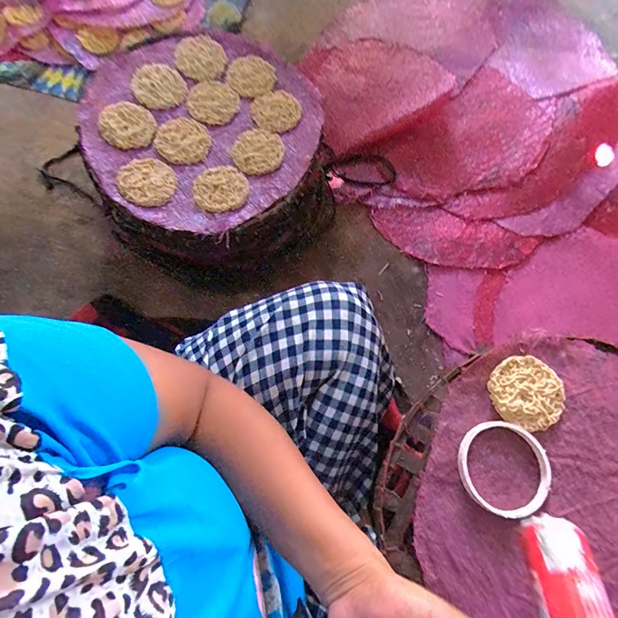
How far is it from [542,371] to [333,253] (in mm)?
384

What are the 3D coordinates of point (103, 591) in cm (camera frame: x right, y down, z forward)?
(-10.0, 13.8, 18.1)

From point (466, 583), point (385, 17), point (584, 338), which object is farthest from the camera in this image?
point (385, 17)

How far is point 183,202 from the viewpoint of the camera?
1.696 ft

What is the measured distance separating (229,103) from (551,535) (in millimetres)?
630

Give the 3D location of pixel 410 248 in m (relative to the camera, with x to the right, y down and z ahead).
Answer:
(0.185, -0.110, 0.679)

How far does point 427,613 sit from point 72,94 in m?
0.950

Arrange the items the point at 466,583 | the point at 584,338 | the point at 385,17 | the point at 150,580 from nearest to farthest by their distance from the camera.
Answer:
the point at 150,580, the point at 466,583, the point at 584,338, the point at 385,17

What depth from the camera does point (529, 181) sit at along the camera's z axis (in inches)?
26.66

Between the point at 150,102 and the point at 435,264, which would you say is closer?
the point at 150,102

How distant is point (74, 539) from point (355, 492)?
1.196ft

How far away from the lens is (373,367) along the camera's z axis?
1.458 ft

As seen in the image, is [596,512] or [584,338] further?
[584,338]

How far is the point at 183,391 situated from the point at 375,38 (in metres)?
0.849

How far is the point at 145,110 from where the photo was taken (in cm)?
53.6

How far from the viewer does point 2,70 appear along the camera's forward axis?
2.310 feet

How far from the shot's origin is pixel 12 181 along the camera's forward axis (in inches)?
27.30

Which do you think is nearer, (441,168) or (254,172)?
(254,172)

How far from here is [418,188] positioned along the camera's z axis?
27.79 inches

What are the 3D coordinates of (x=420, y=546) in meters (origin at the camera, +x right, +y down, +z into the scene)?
(0.108, 0.231, 0.360)

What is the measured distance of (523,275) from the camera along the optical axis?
648 millimetres

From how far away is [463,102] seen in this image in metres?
0.730
